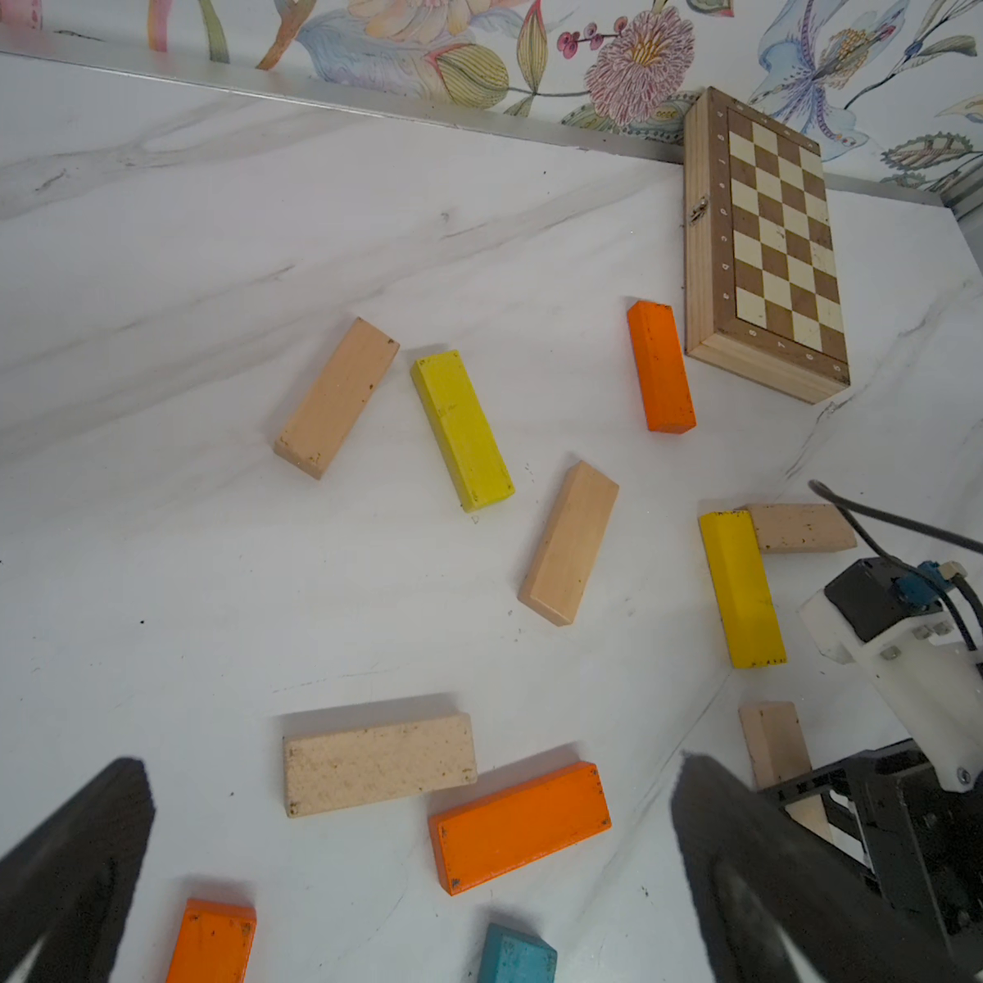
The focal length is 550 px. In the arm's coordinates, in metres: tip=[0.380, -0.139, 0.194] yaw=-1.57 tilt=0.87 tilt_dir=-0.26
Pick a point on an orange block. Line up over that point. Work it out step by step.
Orange block: at (529, 821)
Where the gripper would land: (308, 737)
Offset right in the picture ≈ 0.106 m
Offset up in the picture ≈ -0.036 m
Picture right, in the arm's axes = (cos(yaw), sin(yaw)) = (cos(-1.57), sin(-1.57)) = (0.001, -1.000)
Picture up, in the arm's axes = (-sin(yaw), cos(yaw)) = (1.000, 0.001)
Move = offset right * picture right + offset up * picture up = 0.106 * (0.001, -1.000) + (-0.036) * (1.000, 0.001) = (-0.036, -0.106) m
Target = tip + move = (0.380, -0.139) + (-0.036, -0.106) = (0.344, -0.245) m
Distance to move = sqrt((-0.036)^2 + (-0.106)^2) = 0.112 m
Lined up already (within 0.02 m)? 0.112 >= 0.02, so no
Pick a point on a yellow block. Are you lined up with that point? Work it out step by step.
Yellow block: at (452, 407)
Where the gripper would land: (308, 737)
Offset right in the picture ≈ 0.071 m
Offset up in the picture ≈ 0.162 m
Picture right, in the arm's axes = (cos(yaw), sin(yaw)) = (cos(-1.57), sin(-1.57)) = (0.001, -1.000)
Picture up, in the arm's axes = (-sin(yaw), cos(yaw)) = (1.000, 0.001)
Move = offset right * picture right + offset up * picture up = 0.071 * (0.001, -1.000) + 0.162 * (1.000, 0.001) = (0.162, -0.071) m
Target = tip + move = (0.380, -0.139) + (0.162, -0.071) = (0.542, -0.210) m
Distance to move = sqrt(0.162^2 + (-0.071)^2) = 0.177 m
Lined up (within 0.02 m)? 0.177 >= 0.02, so no
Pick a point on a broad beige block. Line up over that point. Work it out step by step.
Broad beige block: at (365, 766)
Where the gripper would land: (308, 737)
Offset right in the picture ≈ 0.026 m
Offset up in the picture ≈ -0.011 m
Picture right, in the arm's axes = (cos(yaw), sin(yaw)) = (cos(-1.57), sin(-1.57)) = (0.001, -1.000)
Picture up, in the arm's axes = (-sin(yaw), cos(yaw)) = (1.000, 0.001)
Move = offset right * picture right + offset up * picture up = 0.026 * (0.001, -1.000) + (-0.011) * (1.000, 0.001) = (-0.011, -0.026) m
Target = tip + move = (0.380, -0.139) + (-0.011, -0.026) = (0.369, -0.165) m
Distance to move = sqrt((-0.011)^2 + (-0.026)^2) = 0.028 m
Lined up already (within 0.02 m)? 0.028 >= 0.02, so no
